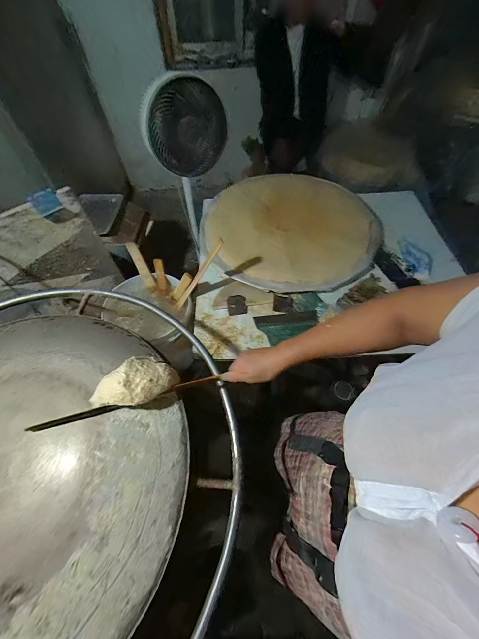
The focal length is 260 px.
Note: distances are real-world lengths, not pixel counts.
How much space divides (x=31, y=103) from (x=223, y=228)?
4.735ft

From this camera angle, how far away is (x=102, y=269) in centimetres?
97.7

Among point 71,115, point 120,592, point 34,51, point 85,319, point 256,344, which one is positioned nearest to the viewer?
point 120,592

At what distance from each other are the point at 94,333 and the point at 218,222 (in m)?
0.66

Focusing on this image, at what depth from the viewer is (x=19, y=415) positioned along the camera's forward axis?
1.631 feet

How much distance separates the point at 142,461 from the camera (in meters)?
0.46

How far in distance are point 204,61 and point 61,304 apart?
2.25 meters

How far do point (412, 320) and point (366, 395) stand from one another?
159 mm

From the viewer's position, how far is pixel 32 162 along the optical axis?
1194 millimetres

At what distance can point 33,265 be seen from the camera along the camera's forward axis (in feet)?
2.69

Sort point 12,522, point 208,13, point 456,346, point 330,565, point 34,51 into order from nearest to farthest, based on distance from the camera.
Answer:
1. point 456,346
2. point 330,565
3. point 12,522
4. point 34,51
5. point 208,13

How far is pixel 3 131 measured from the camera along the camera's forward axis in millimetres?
1086

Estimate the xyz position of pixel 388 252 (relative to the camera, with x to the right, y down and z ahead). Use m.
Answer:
(0.557, -0.252, 0.982)

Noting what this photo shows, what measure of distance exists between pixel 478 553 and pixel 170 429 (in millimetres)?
436

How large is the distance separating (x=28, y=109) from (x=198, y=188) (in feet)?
3.91

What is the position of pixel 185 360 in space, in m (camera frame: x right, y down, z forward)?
(-0.177, 0.135, 0.860)

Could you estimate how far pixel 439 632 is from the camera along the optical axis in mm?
158

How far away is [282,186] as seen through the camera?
3.873 ft

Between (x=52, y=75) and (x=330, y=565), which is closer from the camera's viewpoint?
(x=330, y=565)

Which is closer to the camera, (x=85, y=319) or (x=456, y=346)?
(x=456, y=346)

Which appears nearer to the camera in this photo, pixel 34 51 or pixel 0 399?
pixel 0 399

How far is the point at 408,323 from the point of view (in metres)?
0.38

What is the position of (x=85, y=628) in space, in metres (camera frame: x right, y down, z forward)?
(-0.208, 0.417, 0.355)
